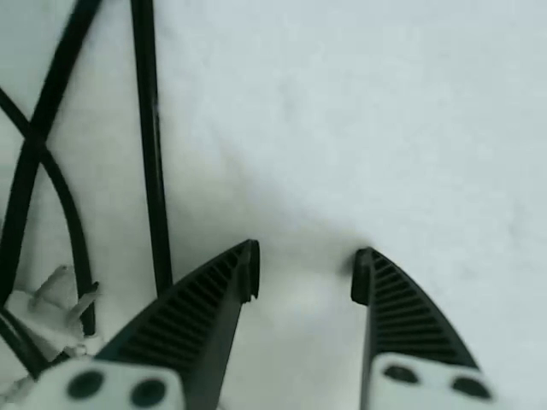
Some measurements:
is the spot at (340, 359) further away than 0.3 metres from cam
Options: Yes | No
-> No
Where along the depth axis is the spot at (467, 322), counting from the camera?
Options: 0.14 metres | 0.09 metres
-> 0.14 metres
Between the spot at (349, 244) and the spot at (194, 31), which is nearer the lens?
Options: the spot at (194, 31) | the spot at (349, 244)
-> the spot at (194, 31)
From this vantage point, how far off is the spot at (489, 68)?
Options: 0.11 metres | 0.22 metres | 0.03 metres | 0.06 metres
-> 0.11 metres
Say whether the spot at (314, 136) is located less than 0.08 metres from the camera that shot this.
Options: No | Yes
-> No
Not the pixel distance, the real one: how far is the spot at (194, 31) from the spot at (340, 359)?
Options: 0.47 metres | 0.13 metres | 0.24 metres | 0.07 metres
-> 0.13 metres
In this picture, how far from the camera is the spot at (408, 234)?
Options: 0.29 metres | 0.13 metres | 0.63 metres | 0.06 metres
-> 0.13 metres
What's the distance between the spot at (349, 244) and the spot at (467, 322)?
Options: 0.05 metres | 0.09 metres
-> 0.05 metres
